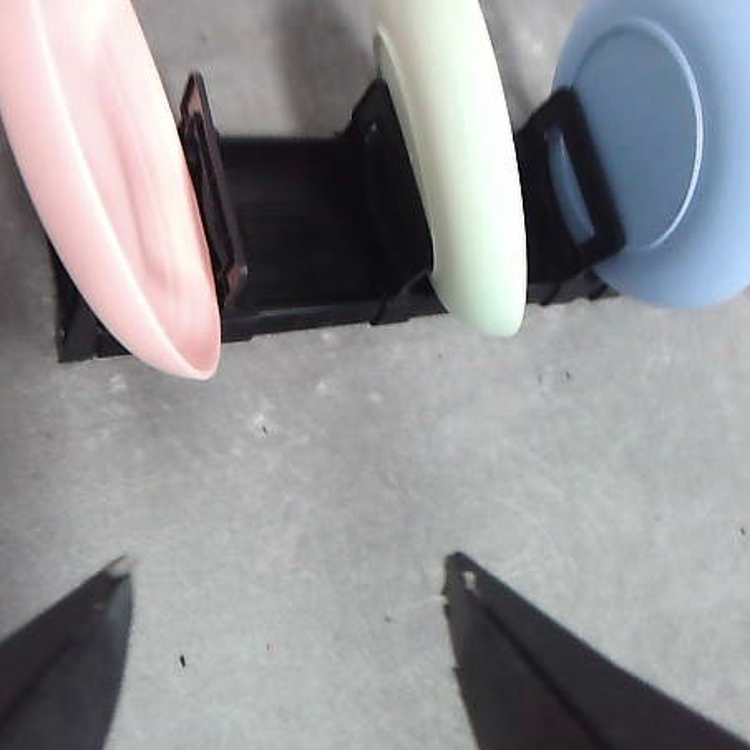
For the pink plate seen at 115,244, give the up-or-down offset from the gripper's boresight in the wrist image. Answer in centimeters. From the hand camera's perspective, the pink plate seen at 115,244 is offset from the gripper centerline by 3.5 cm up.
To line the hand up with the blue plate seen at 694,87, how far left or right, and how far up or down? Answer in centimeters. To center the blue plate seen at 694,87 on the tool axis, the gripper moves 19.0 cm to the right and 8.4 cm up.
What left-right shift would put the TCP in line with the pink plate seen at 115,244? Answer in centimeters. Measured sideways from the fingers, the position of the pink plate seen at 115,244 is 5.5 cm to the left.
